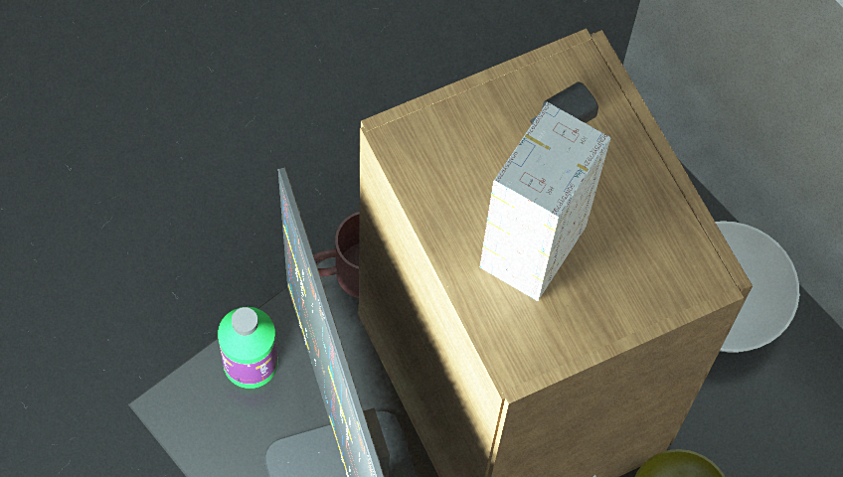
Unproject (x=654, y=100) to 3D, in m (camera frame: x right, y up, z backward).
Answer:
(0.323, 0.191, -2.632)

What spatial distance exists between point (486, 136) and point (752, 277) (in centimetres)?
62.4

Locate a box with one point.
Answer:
(543,200)

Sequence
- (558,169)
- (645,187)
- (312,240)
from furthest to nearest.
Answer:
(312,240) > (645,187) > (558,169)

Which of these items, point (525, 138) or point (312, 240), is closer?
point (525, 138)

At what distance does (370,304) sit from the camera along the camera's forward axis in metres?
2.24

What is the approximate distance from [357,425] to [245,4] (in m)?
1.81

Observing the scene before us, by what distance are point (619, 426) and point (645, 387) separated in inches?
4.52

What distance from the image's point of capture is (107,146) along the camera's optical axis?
11.214 ft

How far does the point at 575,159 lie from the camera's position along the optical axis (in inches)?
65.24

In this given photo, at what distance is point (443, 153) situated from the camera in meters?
1.87

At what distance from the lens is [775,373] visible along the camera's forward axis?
2.33 metres

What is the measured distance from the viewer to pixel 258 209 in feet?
11.09

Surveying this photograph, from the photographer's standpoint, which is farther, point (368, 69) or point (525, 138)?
point (368, 69)

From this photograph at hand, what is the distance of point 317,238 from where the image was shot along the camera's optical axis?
3359mm

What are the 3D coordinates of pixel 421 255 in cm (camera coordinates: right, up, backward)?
(0.0, -1.7, -185.4)

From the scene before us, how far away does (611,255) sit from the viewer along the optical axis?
6.017 feet

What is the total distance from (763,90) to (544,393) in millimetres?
729
